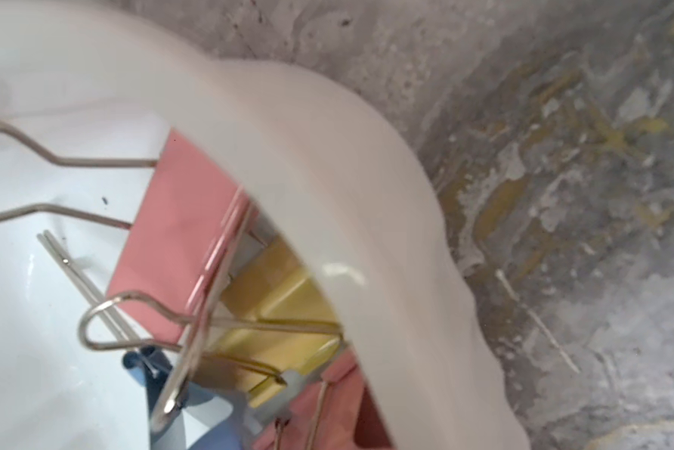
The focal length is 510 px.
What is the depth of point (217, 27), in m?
0.110
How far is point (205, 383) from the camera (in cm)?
12.5
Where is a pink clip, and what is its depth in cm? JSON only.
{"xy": [196, 203], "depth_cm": 9.6}
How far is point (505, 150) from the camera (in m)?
0.095
